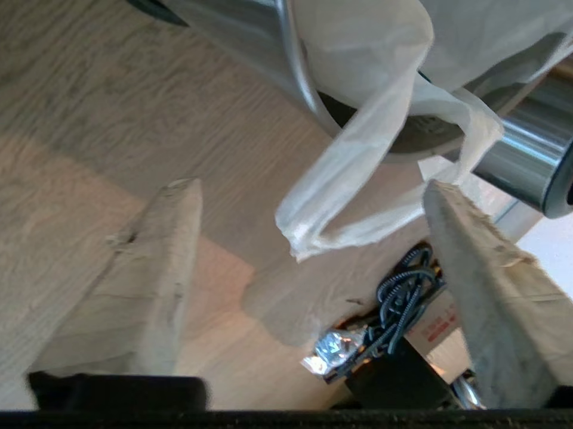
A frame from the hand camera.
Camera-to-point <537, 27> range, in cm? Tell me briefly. Looking through the camera, point <537, 27> is about 19.0 cm away.
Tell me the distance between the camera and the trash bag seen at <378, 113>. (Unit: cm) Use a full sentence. The distance between the lens and the trash bag seen at <378, 113> is 13.2 cm.
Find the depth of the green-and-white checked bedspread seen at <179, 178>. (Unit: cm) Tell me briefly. I don't see a green-and-white checked bedspread.
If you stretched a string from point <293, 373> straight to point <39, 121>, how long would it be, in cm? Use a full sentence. The actual distance between point <293, 373> and point <39, 121> is close to 96.6 cm.
